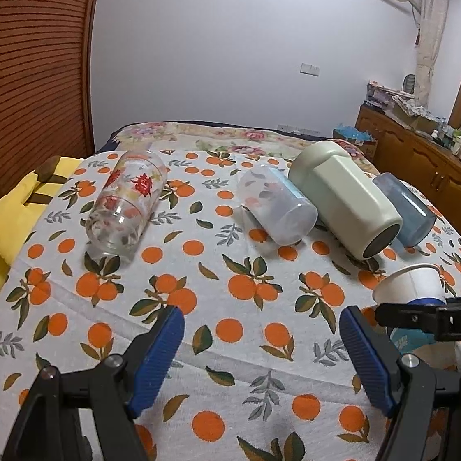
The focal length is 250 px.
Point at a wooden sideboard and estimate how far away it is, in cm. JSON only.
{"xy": [430, 163], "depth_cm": 135.3}
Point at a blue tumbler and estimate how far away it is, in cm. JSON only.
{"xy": [409, 212], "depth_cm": 29.0}
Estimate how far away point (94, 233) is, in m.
0.186
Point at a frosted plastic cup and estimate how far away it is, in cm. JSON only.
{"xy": [278, 204], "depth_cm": 24.2}
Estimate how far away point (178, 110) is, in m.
1.827
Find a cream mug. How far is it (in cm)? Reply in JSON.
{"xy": [344, 200], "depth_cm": 25.1}
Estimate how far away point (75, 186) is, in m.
0.272
